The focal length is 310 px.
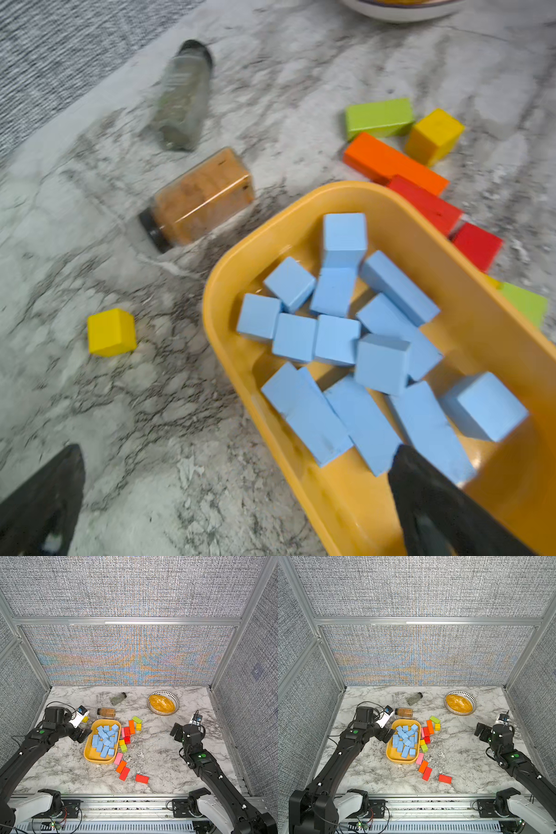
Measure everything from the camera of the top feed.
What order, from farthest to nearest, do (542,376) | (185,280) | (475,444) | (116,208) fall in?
(116,208) → (185,280) → (475,444) → (542,376)

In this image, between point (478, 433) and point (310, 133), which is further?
point (310, 133)

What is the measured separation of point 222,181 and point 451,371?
0.750 feet

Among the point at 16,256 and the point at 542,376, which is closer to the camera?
the point at 542,376

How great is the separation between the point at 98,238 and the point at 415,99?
349 mm

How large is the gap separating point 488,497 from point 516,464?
0.029 metres

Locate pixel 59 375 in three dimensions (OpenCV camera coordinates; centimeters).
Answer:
(-20.1, 8.4, 25.7)

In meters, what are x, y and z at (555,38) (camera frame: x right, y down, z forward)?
(0.268, -0.222, 0.357)

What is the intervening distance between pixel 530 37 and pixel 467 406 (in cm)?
35.7

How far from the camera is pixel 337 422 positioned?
0.226 m

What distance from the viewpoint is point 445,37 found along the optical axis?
36.4 cm

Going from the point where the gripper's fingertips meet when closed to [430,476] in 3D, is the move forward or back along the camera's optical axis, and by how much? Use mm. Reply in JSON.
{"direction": "back", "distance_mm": 17}

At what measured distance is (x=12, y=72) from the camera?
1.106 feet

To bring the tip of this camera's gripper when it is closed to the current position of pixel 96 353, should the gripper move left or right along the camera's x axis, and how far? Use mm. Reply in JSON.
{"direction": "left", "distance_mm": 139}

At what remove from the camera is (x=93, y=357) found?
10.30 inches

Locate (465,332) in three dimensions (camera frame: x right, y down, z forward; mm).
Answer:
(131, 37, 245)

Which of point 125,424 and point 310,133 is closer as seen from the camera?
point 125,424

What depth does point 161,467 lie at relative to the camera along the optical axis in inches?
9.21

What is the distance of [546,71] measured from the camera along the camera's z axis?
343 mm

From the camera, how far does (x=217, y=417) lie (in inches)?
9.69

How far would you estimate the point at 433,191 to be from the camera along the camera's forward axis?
288 millimetres

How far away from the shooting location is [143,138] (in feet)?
1.116

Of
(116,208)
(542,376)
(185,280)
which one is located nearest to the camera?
(542,376)

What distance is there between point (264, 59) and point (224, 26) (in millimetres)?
80

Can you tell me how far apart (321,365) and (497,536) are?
0.644ft

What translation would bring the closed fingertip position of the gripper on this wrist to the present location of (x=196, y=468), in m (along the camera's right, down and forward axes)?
(-0.050, 0.088, 0.141)

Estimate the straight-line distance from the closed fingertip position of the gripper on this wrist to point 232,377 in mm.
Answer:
105
